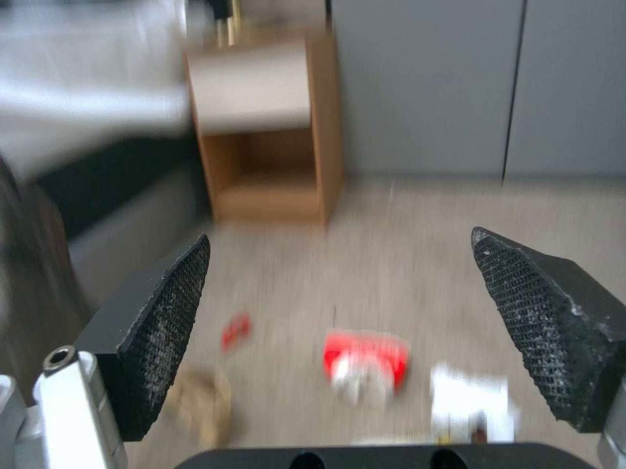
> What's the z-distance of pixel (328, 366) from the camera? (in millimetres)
Depth: 552 mm.
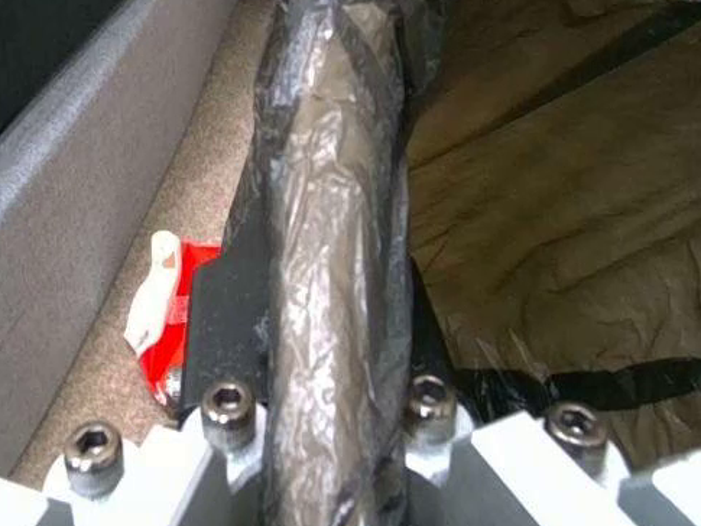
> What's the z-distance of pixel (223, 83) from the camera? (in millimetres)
Depth: 924 mm.
